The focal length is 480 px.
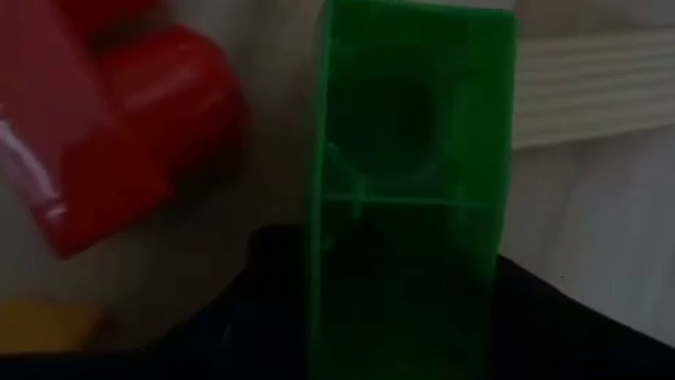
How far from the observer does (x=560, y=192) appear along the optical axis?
12.2 centimetres

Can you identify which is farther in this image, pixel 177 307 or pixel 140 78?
pixel 177 307

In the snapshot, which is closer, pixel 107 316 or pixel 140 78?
pixel 140 78

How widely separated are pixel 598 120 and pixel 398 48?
0.054 metres

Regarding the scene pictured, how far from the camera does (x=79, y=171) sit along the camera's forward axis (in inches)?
2.75

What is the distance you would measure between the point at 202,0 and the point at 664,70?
105 millimetres

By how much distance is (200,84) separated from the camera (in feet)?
0.255

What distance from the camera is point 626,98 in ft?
0.349

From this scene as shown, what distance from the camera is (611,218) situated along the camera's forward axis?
12.6cm

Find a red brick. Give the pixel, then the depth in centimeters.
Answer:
[57,79], 7.0 centimeters

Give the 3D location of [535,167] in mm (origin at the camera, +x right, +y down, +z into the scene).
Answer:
(50, -6, 120)

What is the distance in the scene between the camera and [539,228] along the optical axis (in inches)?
4.78

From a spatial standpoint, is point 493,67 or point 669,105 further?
point 669,105

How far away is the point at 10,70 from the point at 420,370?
0.080 m

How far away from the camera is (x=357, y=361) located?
0.081 m

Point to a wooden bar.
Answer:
(612, 85)

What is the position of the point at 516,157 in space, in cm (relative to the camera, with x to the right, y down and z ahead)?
(4.4, -0.8, 11.8)

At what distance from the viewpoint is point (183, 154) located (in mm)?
79

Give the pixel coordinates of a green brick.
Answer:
(408,189)

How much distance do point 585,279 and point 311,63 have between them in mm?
90
